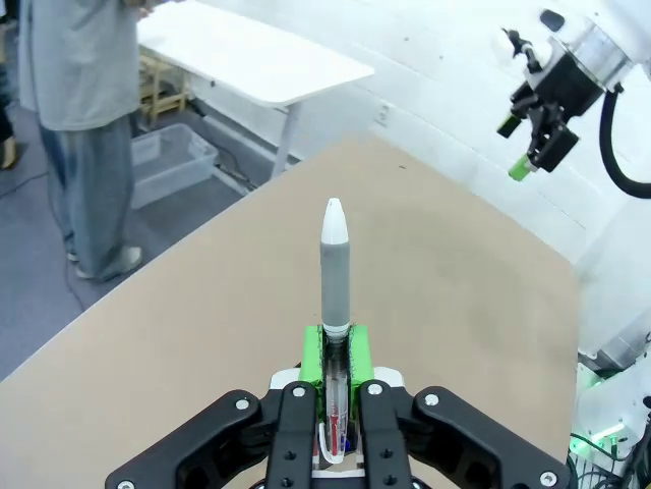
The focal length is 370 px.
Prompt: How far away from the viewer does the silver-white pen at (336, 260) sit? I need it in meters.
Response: Its depth is about 0.126 m.

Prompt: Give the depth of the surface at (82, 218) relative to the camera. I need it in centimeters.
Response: The depth is 102.3 cm.

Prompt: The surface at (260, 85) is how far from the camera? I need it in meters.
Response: About 0.805 m.

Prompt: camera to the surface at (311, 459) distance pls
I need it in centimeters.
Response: About 7.6 cm.

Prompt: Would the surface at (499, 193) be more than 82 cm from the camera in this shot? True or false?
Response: true

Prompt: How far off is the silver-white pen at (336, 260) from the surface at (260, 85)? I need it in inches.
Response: The distance is about 31.5 in.

